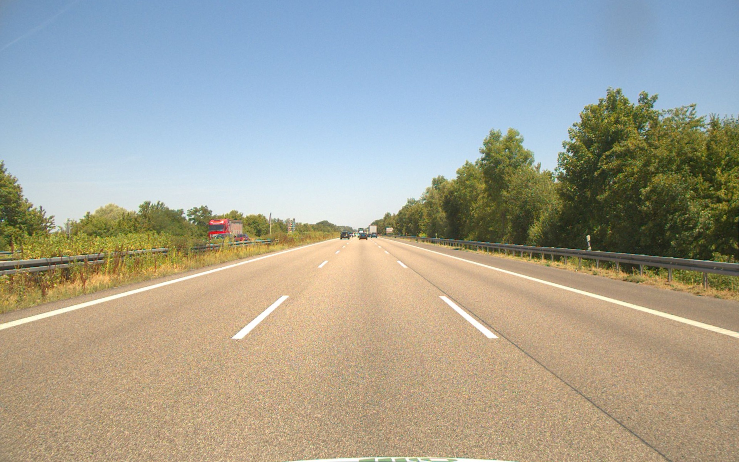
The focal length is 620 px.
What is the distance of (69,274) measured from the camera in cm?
1803

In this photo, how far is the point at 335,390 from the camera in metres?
5.99

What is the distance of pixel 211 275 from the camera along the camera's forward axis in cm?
2164

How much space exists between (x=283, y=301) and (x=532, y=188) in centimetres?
3191

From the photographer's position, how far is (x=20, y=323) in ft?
33.7

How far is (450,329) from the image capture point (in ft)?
31.9

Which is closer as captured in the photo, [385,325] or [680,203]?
[385,325]

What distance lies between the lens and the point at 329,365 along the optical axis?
7036 millimetres

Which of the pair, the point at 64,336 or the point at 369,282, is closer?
the point at 64,336

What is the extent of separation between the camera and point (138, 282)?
1845cm

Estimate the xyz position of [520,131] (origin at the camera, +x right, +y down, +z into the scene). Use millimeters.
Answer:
(12390, -7764, 53097)

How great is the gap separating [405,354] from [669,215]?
67.6 ft

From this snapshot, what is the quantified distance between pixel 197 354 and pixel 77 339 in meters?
2.34

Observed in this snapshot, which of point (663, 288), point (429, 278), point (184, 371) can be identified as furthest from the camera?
point (429, 278)

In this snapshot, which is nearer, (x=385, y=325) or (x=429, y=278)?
(x=385, y=325)

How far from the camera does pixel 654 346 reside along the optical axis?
8.32 meters

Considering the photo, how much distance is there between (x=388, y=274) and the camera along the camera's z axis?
21.9m

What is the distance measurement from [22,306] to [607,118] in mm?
29305

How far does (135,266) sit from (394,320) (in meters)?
12.9

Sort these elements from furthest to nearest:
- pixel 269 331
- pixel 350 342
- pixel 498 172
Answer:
1. pixel 498 172
2. pixel 269 331
3. pixel 350 342

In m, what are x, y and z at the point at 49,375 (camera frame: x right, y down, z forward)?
(-3.43, 1.48, 6.53)

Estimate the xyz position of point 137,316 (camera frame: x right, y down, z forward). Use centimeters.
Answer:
(-424, 152, 1109)

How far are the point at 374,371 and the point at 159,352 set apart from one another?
2.85m
